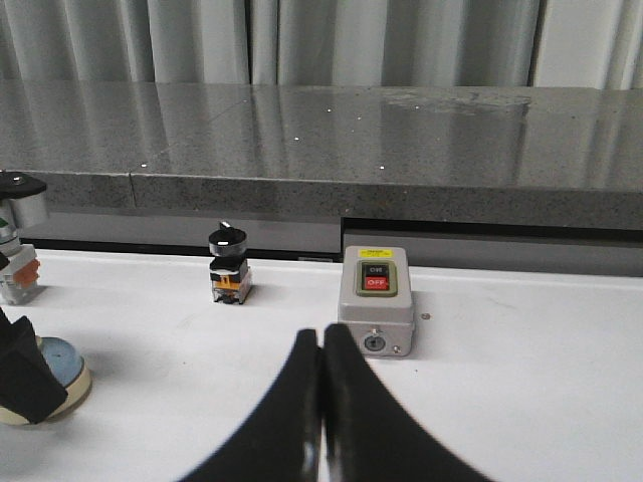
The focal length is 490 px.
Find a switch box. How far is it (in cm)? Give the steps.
Location: (376, 310)
Edges: (339, 300), (412, 303)
Size in pixels = √((412 - 339)² + (303 - 300)²) = 73 px
Actual size ≈ 5.6 cm
Depth = focal length × actual size / size in pixels = 490 × 5.6 / 73 = 37.6 cm
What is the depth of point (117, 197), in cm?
53.2
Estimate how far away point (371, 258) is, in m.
0.439
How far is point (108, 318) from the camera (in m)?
0.453
